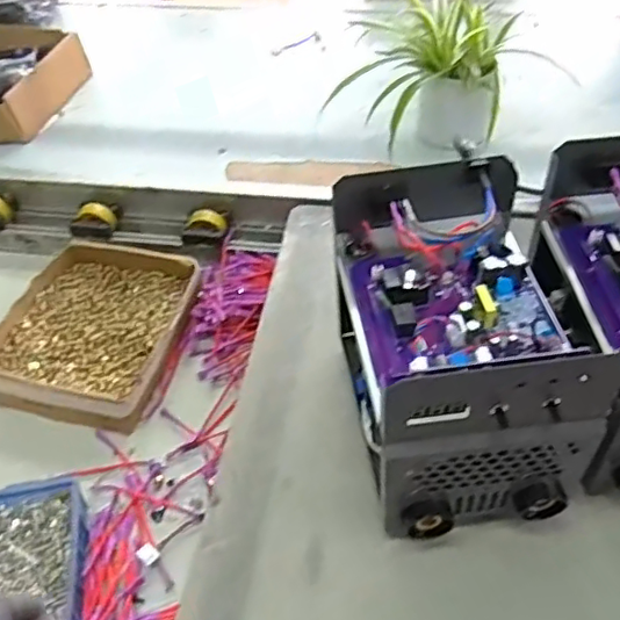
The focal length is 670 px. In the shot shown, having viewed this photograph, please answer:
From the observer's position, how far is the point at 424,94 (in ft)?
2.741

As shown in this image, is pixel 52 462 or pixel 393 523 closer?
pixel 393 523

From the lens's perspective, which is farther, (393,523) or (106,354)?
(106,354)

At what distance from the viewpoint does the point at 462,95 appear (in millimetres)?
797

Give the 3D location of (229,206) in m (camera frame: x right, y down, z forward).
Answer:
(-0.103, -0.132, 0.858)

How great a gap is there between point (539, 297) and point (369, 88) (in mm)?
442

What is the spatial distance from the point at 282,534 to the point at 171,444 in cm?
19.8

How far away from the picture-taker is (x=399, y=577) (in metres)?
0.511

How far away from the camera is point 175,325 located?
741 mm

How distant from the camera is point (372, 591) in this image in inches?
19.83

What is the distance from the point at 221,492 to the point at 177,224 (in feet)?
1.375

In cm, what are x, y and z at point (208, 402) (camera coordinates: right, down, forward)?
(-10.8, 9.8, 71.5)

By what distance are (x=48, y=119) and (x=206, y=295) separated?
397mm

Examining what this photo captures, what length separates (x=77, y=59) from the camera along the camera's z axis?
1.035 metres

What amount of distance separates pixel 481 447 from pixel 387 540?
0.133 meters

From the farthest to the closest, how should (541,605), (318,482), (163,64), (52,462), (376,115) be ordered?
(163,64) → (376,115) → (52,462) → (318,482) → (541,605)

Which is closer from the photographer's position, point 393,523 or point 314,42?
point 393,523

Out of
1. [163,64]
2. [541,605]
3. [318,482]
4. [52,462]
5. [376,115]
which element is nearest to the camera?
[541,605]

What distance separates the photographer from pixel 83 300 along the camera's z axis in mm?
793

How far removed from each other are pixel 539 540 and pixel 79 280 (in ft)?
1.920

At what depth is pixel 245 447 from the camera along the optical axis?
1.926 feet

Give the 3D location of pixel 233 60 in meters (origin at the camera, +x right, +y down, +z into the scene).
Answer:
(-0.121, -0.396, 1.075)

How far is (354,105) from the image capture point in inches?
33.40
